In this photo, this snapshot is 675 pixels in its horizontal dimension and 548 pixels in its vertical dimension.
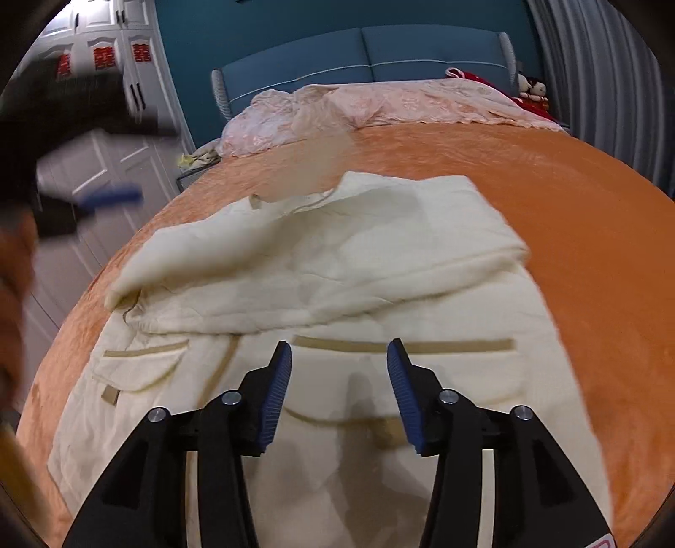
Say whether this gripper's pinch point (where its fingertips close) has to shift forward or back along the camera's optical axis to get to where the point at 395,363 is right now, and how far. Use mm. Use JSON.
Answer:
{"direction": "back", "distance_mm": 26}

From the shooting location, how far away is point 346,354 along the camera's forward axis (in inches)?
6.72

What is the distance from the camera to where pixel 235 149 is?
1102mm

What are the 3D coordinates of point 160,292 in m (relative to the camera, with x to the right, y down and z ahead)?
(-0.234, 0.012, 0.285)

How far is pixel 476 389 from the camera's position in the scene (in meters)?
0.127

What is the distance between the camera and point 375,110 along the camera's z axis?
0.947m

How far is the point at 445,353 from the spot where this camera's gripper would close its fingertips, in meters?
0.072

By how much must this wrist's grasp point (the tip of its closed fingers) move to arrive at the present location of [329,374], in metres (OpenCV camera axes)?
(-0.007, 0.022, 0.031)

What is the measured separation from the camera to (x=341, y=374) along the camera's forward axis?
15.9 centimetres

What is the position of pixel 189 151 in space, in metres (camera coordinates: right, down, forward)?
(-1.168, -1.034, 1.616)

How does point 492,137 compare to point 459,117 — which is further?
point 459,117

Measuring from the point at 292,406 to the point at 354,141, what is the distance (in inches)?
33.12

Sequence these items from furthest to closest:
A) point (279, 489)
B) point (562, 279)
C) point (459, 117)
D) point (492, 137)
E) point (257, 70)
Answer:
1. point (257, 70)
2. point (459, 117)
3. point (492, 137)
4. point (562, 279)
5. point (279, 489)

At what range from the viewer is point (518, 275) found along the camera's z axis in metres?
0.186

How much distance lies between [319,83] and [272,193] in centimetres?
118.6

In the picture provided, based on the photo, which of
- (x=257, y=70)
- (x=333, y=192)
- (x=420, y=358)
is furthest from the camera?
(x=257, y=70)

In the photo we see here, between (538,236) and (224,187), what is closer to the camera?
(538,236)

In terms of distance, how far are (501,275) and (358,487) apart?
0.623 feet

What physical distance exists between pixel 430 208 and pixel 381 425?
0.786 feet

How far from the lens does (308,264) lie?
0.873 ft

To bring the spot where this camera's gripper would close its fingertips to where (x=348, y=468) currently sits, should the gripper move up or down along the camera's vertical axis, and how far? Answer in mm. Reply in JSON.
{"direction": "down", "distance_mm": 60}

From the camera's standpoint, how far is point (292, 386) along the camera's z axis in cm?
15.9

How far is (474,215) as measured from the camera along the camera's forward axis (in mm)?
249

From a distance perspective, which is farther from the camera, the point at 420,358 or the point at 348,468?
the point at 420,358

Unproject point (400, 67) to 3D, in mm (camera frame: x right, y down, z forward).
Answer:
(361, -1252, 1103)

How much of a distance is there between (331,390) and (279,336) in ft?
0.225

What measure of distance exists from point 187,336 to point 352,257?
7.19 inches
